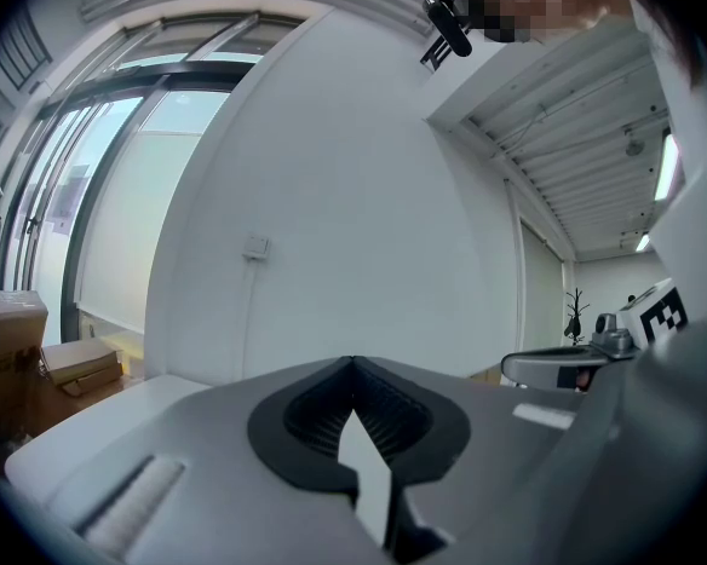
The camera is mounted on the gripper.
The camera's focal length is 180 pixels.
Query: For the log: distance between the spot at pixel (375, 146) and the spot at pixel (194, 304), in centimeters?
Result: 106.3 centimeters
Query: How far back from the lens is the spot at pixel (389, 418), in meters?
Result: 0.077 meters
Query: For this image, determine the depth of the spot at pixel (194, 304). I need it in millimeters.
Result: 503 millimeters
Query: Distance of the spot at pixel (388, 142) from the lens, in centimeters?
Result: 82.6 centimeters
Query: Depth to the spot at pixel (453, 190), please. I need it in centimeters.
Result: 99.8 centimeters
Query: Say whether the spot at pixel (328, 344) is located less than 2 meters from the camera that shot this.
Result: yes
